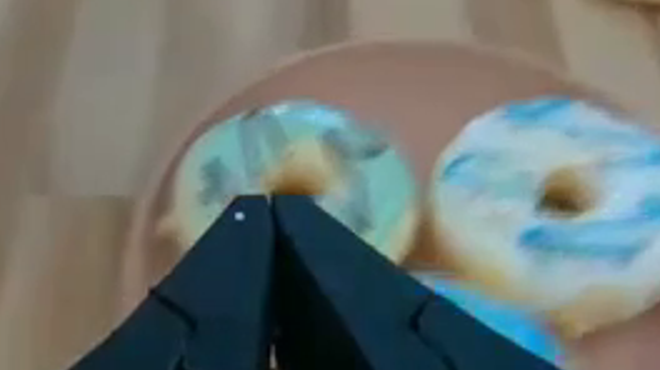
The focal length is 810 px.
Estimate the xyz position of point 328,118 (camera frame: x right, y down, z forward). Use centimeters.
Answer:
(-0.1, -2.4, 28.9)

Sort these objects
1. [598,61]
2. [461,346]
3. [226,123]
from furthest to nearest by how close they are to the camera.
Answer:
[598,61] > [226,123] > [461,346]

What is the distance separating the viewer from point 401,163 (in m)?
0.281

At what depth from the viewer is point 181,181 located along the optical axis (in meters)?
0.270

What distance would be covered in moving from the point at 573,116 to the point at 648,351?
0.248ft

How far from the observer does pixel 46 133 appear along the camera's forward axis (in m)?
0.328

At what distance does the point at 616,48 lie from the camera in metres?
0.349

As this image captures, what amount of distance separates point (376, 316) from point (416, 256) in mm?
203

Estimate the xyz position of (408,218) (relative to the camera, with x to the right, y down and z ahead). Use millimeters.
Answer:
(24, 10, 268)

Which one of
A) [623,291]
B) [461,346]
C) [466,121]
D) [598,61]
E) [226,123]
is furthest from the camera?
[598,61]

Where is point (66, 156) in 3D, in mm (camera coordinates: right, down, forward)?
(-108, -11, 321)

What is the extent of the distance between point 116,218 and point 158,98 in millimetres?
60

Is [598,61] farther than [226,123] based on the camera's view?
Yes

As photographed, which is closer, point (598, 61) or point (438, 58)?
point (438, 58)

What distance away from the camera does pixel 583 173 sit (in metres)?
0.269

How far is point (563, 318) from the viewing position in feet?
0.829

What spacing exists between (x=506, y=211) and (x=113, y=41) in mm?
193

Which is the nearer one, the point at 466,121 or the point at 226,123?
the point at 226,123

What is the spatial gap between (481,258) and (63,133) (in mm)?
176

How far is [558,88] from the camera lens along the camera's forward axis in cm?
30.6

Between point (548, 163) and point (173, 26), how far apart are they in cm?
17.8

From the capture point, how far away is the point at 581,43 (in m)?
0.351

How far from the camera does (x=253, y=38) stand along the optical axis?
35.6 centimetres
